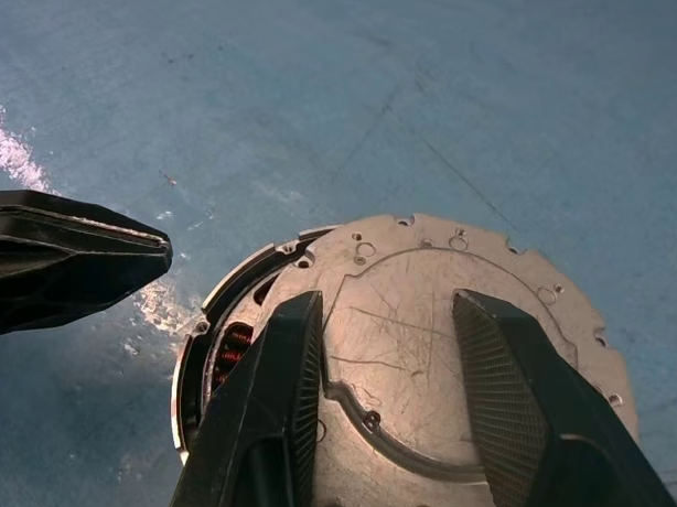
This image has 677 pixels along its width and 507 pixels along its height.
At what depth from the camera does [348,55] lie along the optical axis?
252 mm

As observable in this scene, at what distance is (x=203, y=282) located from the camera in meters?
0.171

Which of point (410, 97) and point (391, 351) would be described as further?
point (410, 97)

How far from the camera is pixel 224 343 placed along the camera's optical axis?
0.109 m

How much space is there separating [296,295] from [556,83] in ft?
0.760

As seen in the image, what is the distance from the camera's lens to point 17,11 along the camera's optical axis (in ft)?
0.854

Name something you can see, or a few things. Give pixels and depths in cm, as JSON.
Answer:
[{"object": "lid", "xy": [410, 322], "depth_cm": 9.8}]

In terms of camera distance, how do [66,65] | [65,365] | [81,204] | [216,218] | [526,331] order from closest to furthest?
[526,331]
[81,204]
[65,365]
[216,218]
[66,65]

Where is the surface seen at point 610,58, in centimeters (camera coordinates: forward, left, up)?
(26.7, -16.9, 12.1)

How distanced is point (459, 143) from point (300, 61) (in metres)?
0.103

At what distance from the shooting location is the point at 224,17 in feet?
0.879

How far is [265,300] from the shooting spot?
10.3 cm

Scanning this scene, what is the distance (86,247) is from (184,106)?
0.151m

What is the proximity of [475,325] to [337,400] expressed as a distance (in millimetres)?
32

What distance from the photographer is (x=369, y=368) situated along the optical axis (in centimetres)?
9.2

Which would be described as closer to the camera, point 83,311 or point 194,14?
point 83,311

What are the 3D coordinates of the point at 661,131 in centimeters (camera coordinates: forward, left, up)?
(23.5, -17.6, 6.7)

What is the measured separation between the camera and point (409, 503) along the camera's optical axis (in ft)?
0.257
